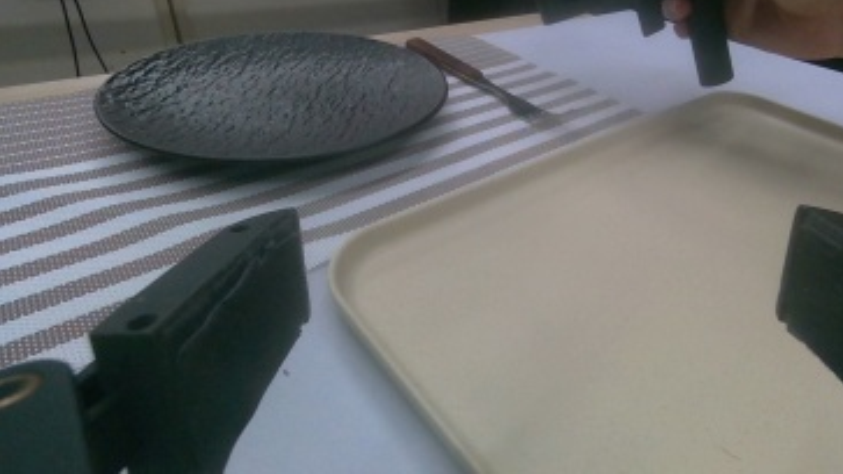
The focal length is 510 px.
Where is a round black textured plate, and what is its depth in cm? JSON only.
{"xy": [279, 96], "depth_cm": 34.7}
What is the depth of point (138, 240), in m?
0.224
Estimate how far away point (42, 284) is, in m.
0.198
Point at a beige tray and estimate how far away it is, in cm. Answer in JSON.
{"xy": [556, 298], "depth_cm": 21.5}
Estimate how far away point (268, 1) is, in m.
1.431
